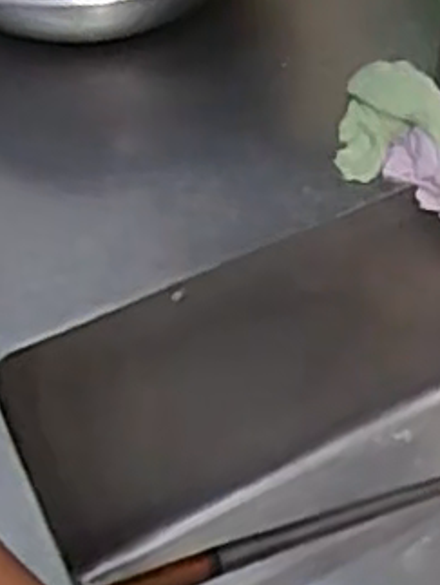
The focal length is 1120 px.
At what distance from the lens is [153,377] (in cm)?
91.6

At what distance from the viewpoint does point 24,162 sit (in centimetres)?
92.9

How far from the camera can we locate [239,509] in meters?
1.08

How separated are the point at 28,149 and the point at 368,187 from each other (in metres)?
0.29

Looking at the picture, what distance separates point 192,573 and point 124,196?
30.3cm

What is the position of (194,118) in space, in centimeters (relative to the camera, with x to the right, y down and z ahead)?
(-2.1, -14.6, 92.7)

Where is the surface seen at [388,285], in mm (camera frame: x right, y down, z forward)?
(185, -9, 1223)

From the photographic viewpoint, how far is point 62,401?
86.3 cm

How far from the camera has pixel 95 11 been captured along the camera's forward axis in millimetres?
862

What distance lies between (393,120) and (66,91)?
278 millimetres

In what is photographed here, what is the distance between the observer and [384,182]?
0.85m

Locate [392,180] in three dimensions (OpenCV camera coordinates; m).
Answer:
(0.132, -0.086, 0.849)

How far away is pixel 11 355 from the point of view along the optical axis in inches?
30.68

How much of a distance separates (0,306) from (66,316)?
0.06 metres

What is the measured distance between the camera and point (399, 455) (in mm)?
1123

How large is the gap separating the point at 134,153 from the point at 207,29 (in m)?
0.14

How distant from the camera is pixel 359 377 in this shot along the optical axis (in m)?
1.27
